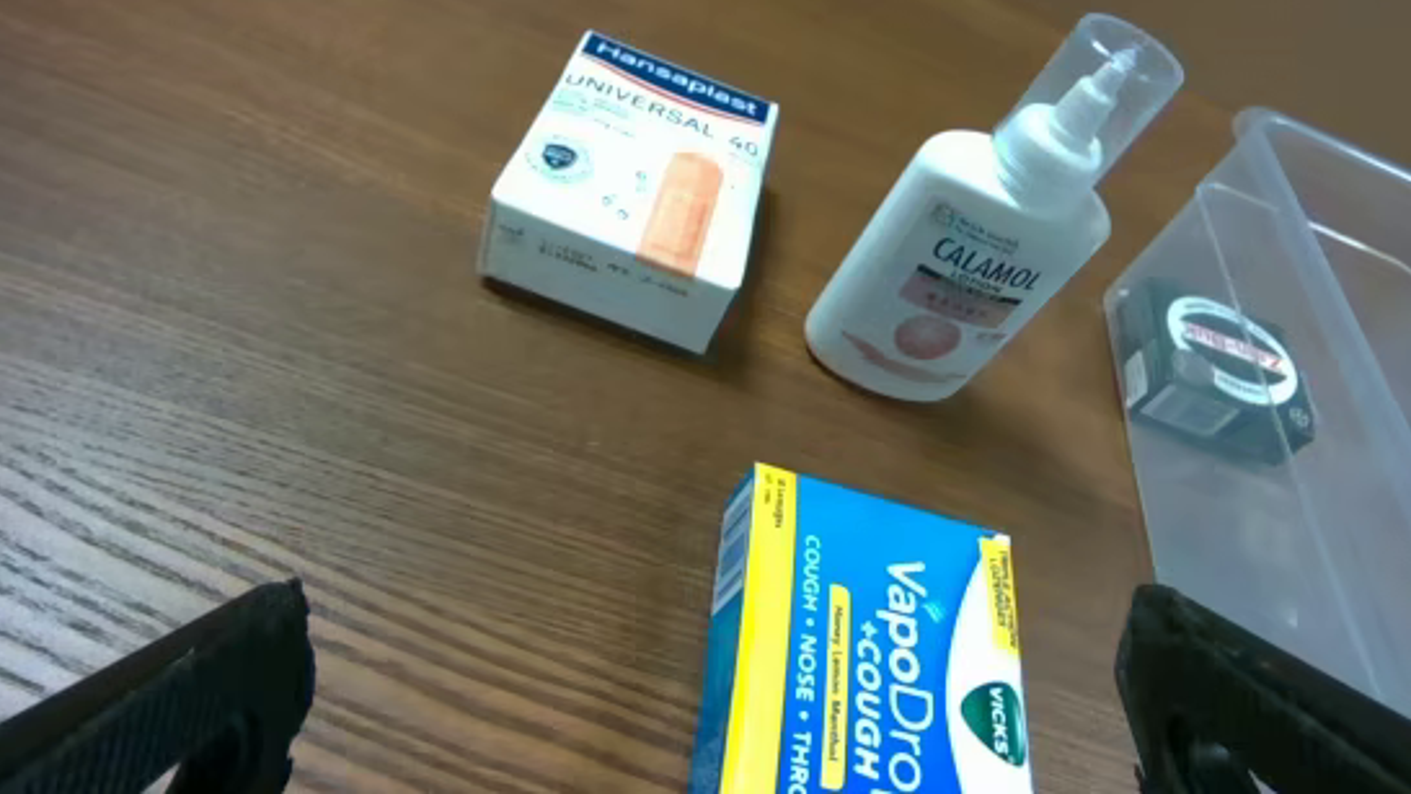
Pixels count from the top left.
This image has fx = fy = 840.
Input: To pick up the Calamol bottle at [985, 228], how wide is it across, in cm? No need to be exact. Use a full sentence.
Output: A grasp on the Calamol bottle at [985, 228] requires a jaw opening of about 6 cm.
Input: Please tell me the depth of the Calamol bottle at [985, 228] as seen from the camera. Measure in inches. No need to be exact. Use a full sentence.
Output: Along the camera's viewing axis, the Calamol bottle at [985, 228] is 9 in out.
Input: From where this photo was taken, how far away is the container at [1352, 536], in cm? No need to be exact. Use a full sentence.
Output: The container at [1352, 536] has a depth from the camera of 22 cm.
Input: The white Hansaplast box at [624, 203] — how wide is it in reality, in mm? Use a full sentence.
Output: From the image, the width of the white Hansaplast box at [624, 203] is estimated at 79 mm.
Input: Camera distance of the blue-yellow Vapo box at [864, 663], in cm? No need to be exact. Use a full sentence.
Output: The blue-yellow Vapo box at [864, 663] is at a depth of 20 cm.
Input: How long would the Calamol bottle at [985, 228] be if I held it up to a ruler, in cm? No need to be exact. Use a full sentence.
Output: The true length of the Calamol bottle at [985, 228], not its pixel size, is 14 cm.
